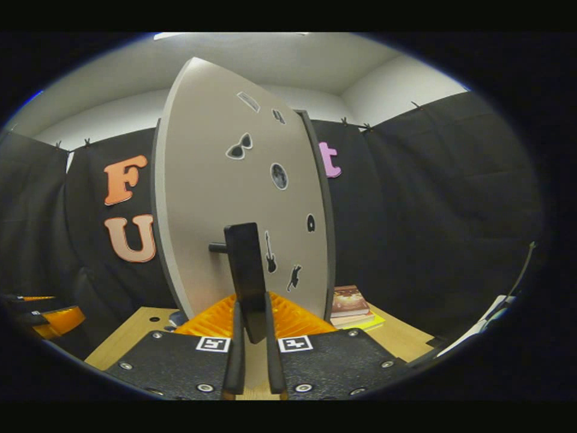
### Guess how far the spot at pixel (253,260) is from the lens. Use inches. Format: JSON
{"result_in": 5.0}

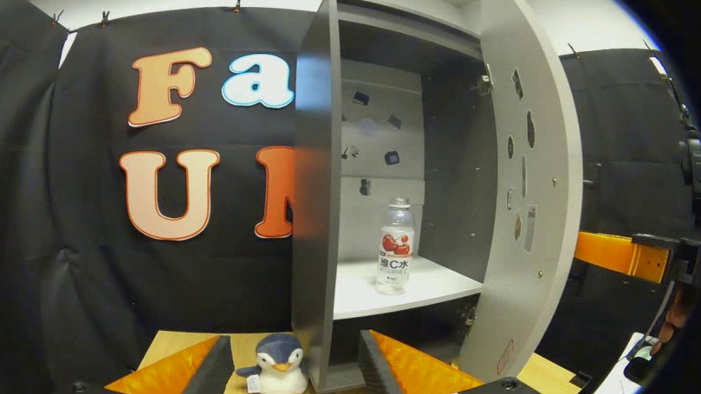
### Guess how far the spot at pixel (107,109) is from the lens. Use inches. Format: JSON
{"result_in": 24.2}

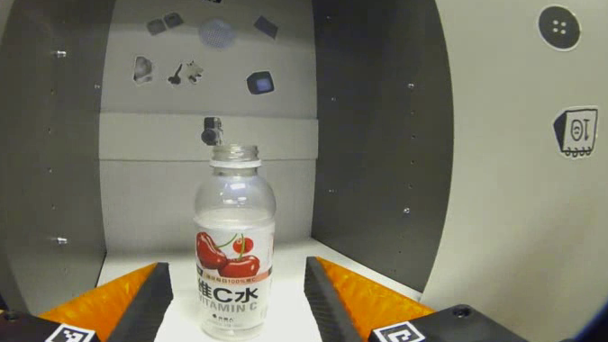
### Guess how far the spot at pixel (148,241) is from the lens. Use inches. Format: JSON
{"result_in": 15.4}

